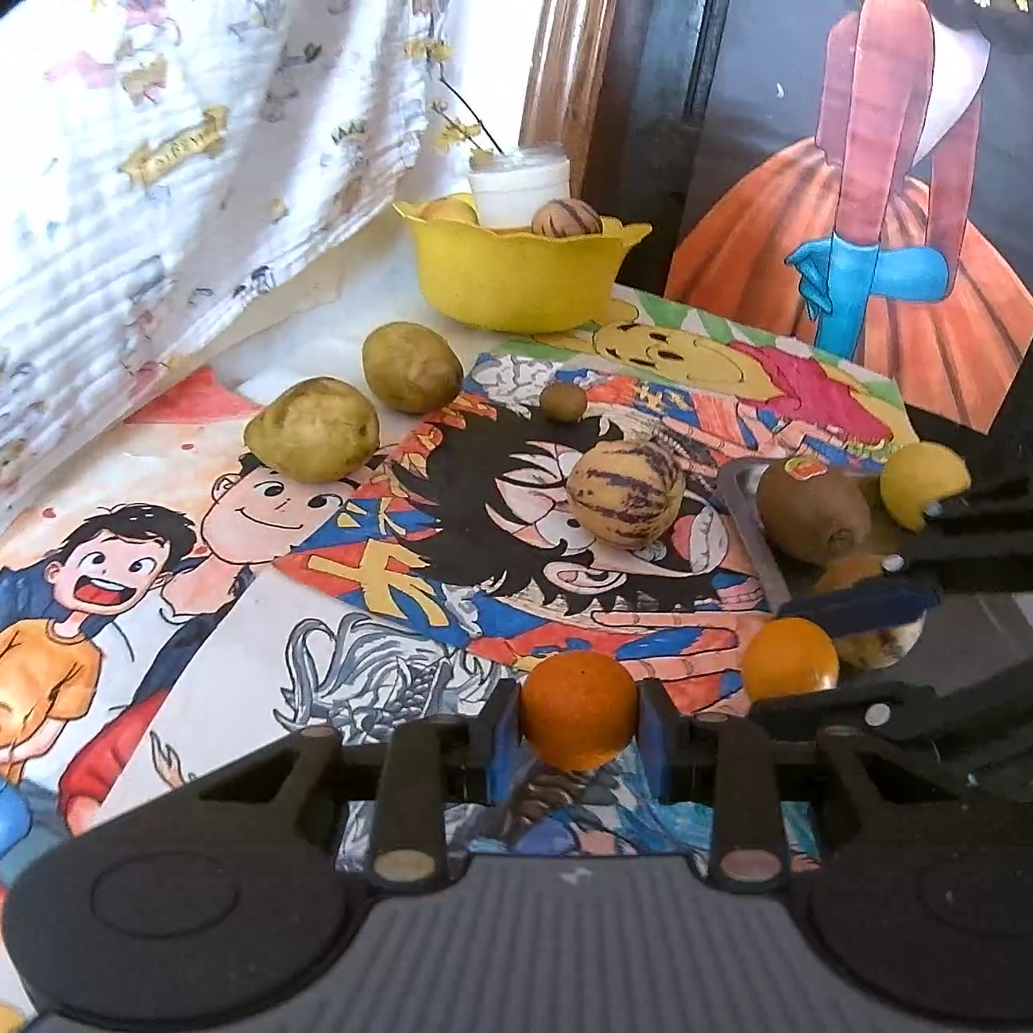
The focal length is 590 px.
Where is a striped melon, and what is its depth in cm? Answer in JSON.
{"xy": [626, 493], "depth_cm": 24.6}
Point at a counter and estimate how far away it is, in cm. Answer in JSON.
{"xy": [200, 651], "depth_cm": 17.8}
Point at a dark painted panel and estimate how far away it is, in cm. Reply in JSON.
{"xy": [891, 199], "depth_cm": 62.6}
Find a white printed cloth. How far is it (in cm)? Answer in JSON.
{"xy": [136, 183], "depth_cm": 16.4}
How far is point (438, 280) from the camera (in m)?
0.425
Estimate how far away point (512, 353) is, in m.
0.435
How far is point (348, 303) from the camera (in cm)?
43.9
